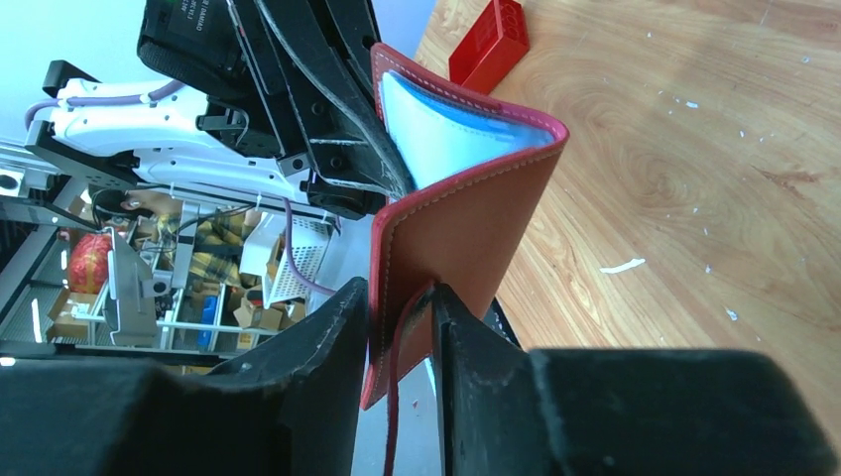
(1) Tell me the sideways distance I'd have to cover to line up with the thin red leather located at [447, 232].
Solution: right by 0.6 inches
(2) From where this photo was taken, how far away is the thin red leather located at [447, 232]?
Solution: approximately 4.8 inches
